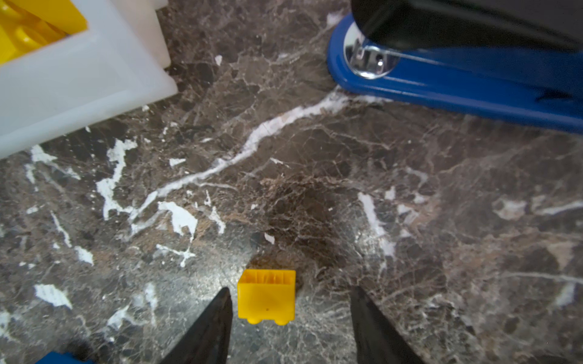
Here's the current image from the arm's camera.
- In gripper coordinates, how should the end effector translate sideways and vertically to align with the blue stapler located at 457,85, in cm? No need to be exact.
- 8 centimeters to the right / 8 centimeters up
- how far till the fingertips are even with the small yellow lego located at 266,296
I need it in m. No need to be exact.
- 0.01 meters
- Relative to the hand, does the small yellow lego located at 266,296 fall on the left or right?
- left
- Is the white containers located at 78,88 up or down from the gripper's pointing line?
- up
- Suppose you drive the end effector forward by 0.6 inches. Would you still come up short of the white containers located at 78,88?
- yep
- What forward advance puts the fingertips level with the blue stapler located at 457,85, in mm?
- 46 millimeters
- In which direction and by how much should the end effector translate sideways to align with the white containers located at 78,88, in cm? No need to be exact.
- 9 centimeters to the left
